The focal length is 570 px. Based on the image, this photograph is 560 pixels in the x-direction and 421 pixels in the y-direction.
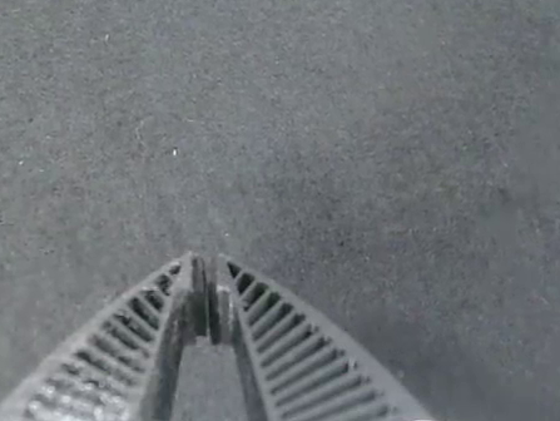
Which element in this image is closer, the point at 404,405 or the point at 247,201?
the point at 404,405

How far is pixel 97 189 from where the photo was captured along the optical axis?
173mm

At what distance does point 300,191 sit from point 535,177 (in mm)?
70

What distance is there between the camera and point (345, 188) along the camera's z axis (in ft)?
0.568

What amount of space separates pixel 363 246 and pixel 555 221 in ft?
0.184

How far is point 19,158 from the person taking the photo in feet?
0.577

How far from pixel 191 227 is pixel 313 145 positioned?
45 mm

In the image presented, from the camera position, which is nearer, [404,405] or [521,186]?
[404,405]

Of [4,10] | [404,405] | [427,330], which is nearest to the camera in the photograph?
[404,405]

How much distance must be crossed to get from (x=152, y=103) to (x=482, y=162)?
10.4cm

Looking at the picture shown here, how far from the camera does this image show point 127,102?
18.1cm

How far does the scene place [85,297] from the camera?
0.165 meters

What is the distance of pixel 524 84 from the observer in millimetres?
182

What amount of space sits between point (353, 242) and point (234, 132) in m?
0.050

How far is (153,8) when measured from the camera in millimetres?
190

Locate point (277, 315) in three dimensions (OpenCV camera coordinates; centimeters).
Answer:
(-0.1, 2.1, 11.2)

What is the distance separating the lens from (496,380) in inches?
6.27

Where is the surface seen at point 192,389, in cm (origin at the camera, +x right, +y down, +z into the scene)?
(-2.4, 4.9, 15.8)

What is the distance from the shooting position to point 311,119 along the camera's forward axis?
0.179 metres

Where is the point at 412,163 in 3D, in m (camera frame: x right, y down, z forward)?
(0.040, -0.014, 0.175)

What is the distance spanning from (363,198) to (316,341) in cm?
7.7

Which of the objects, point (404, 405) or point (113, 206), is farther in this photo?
point (113, 206)

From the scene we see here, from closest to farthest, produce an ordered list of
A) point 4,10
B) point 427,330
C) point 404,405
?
point 404,405 < point 427,330 < point 4,10
